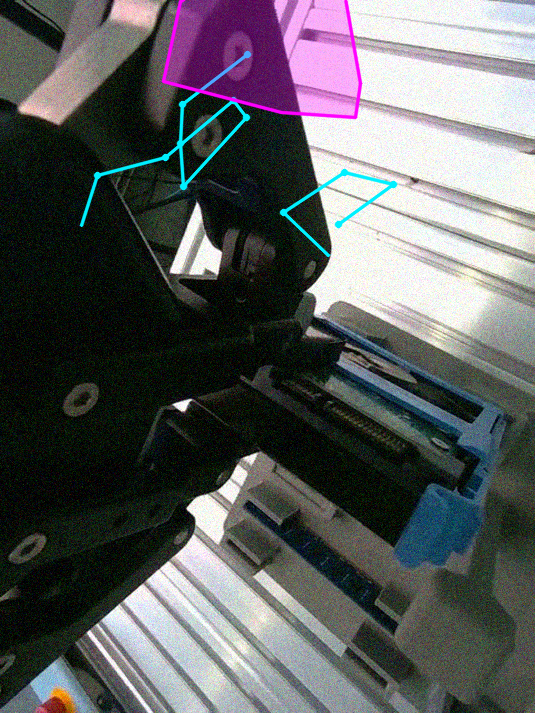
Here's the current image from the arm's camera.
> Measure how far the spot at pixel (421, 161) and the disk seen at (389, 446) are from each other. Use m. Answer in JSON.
{"answer_m": 0.249}
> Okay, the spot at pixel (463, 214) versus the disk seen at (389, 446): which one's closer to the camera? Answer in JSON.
{"answer": "disk seen at (389, 446)"}
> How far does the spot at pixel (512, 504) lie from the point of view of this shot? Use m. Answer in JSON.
{"answer_m": 0.255}
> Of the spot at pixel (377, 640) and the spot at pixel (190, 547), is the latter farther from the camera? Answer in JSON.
{"answer": true}
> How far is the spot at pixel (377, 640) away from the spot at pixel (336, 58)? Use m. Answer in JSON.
{"answer_m": 0.407}
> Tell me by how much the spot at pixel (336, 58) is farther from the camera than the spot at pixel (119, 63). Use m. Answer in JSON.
{"answer_m": 0.262}
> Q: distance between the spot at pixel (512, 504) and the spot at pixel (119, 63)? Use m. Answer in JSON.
{"answer_m": 0.283}
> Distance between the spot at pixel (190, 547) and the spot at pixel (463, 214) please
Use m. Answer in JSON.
{"answer_m": 0.338}
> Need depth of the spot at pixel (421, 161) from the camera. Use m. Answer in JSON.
{"answer_m": 0.292}
